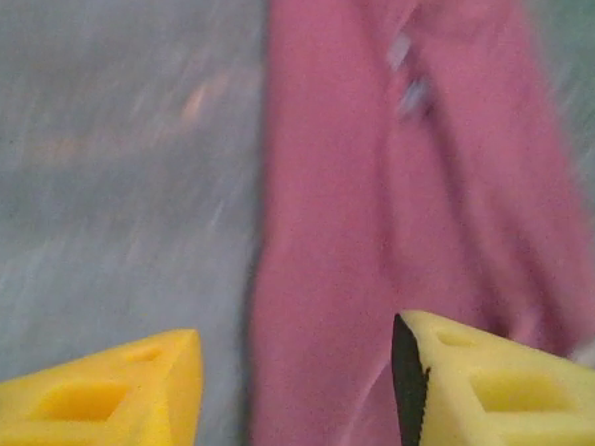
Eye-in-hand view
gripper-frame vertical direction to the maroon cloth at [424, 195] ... down
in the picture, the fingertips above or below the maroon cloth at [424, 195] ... below
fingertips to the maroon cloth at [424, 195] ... 241 millimetres
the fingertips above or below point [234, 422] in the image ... above
